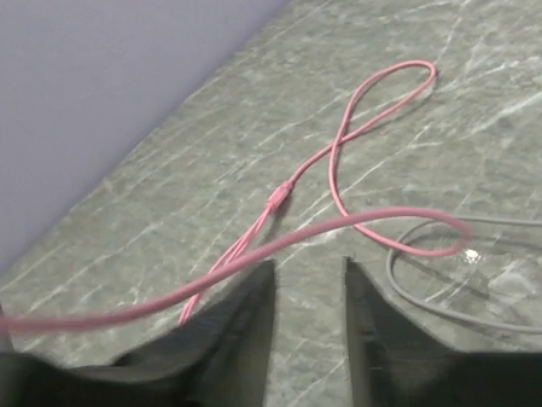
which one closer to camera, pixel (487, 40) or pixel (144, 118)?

pixel (487, 40)

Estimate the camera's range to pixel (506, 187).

297mm

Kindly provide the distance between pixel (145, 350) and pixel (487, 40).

425mm

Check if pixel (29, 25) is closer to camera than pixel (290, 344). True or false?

false

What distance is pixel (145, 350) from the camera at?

84mm

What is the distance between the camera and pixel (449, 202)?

315mm

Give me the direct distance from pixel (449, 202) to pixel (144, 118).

473mm

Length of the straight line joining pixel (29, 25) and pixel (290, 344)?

485mm

